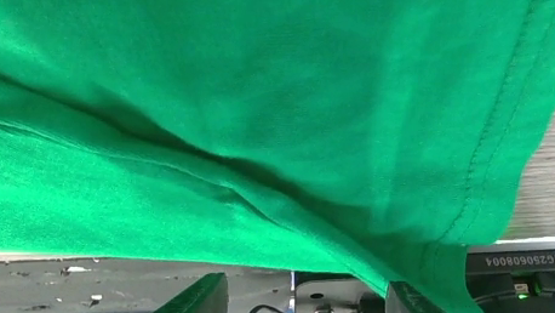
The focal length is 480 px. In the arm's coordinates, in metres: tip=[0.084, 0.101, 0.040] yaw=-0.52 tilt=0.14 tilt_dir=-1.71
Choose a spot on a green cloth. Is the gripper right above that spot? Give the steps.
Green cloth: pixel (318, 103)
Where the gripper would land: (302, 231)
Error right in the picture ~ 0.005 m
Error up in the picture ~ 0.051 m
Picture right, in the arm's axes = (cos(yaw), sin(yaw)) = (cos(-0.52), sin(-0.52)) = (0.868, -0.497)
Picture up, in the arm's axes = (-sin(yaw), cos(yaw)) = (0.497, 0.868)
Move = error right * picture right + error up * picture up = 0.005 * (0.868, -0.497) + 0.051 * (0.497, 0.868) = (0.030, 0.042) m
Goal = tip + move = (0.084, 0.101) + (0.030, 0.042) = (0.114, 0.143) m
Distance to move = sqrt(0.030**2 + 0.042**2) = 0.052 m
Lined up (within 0.02 m)? 0.052 >= 0.02, so no
